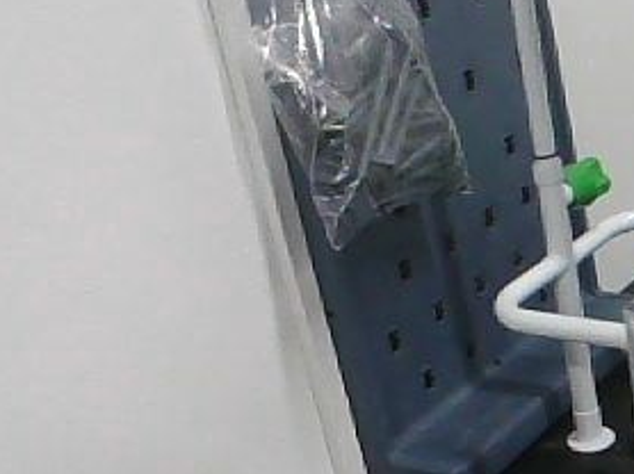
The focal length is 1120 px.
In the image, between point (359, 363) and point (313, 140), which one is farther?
point (359, 363)

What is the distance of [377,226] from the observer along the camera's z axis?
98.8 centimetres

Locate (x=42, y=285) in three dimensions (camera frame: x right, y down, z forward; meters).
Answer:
(-0.185, 0.035, 0.791)

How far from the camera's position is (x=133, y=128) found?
843mm

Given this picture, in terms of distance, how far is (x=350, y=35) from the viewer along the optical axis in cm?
91.3

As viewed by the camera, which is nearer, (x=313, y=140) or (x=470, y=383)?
(x=313, y=140)

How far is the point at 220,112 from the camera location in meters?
0.90

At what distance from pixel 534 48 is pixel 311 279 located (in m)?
0.27

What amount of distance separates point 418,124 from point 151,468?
35.1cm

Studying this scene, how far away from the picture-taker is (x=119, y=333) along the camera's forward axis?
2.743 feet

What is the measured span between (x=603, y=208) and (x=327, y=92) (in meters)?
0.56

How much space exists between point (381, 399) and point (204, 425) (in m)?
0.18

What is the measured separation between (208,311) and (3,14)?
10.53 inches

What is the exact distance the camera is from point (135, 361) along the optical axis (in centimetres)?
84.7

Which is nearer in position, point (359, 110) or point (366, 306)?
point (359, 110)

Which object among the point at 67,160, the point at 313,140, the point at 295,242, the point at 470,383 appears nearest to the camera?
the point at 67,160

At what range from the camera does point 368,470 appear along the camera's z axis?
100.6 centimetres

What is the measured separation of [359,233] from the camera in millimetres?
969

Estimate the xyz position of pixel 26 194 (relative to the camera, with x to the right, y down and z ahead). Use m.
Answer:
(-0.193, -0.027, 0.782)

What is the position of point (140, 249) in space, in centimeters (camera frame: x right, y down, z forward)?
(-12.8, 1.0, 84.9)

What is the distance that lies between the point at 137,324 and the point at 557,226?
1.201ft

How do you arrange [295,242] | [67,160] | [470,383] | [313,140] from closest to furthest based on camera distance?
1. [67,160]
2. [313,140]
3. [295,242]
4. [470,383]

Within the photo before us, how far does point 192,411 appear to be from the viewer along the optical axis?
887 mm
